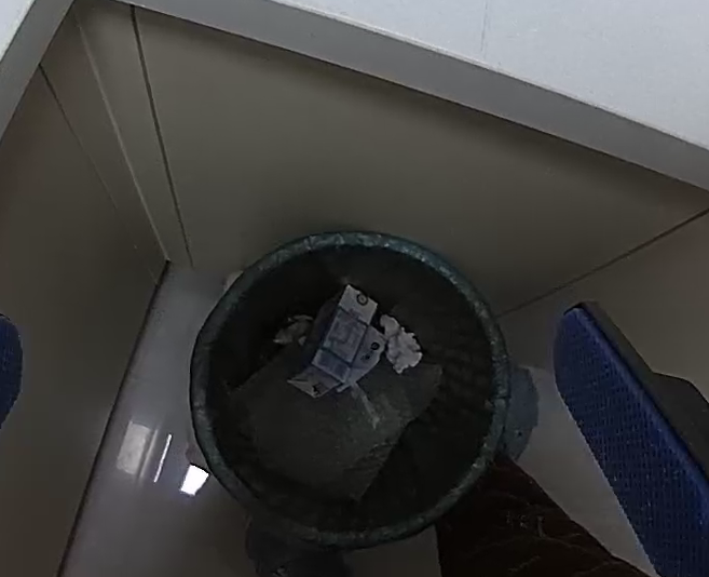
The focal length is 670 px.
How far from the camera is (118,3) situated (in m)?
0.342

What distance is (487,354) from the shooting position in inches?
24.11

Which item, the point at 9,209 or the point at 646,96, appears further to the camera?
the point at 9,209

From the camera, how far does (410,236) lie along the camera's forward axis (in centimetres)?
59.7

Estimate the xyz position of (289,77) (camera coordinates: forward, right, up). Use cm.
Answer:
(37.7, -3.8, 12.4)

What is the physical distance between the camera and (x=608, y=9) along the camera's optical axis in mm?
312

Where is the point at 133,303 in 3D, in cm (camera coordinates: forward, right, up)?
(84.5, -28.7, -2.6)

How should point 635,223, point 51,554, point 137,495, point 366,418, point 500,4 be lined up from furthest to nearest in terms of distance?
point 137,495, point 51,554, point 366,418, point 635,223, point 500,4

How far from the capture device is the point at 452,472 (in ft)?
1.986

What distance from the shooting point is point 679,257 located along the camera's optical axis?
19.30 inches

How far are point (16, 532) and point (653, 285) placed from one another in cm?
65.9

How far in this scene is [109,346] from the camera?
77.9cm

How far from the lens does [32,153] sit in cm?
37.5

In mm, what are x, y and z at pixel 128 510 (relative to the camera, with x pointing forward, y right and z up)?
(977, -340, -366)

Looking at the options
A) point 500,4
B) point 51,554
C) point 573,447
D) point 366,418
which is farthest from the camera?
point 573,447

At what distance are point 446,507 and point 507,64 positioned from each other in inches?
16.20

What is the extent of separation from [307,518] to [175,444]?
49.1 centimetres

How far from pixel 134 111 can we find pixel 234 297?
0.590 feet

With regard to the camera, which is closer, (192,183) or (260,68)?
(260,68)

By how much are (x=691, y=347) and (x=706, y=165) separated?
0.464 meters

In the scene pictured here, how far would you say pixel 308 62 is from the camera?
0.357 m

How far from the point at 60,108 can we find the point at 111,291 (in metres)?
0.340

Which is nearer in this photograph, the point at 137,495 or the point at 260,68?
the point at 260,68
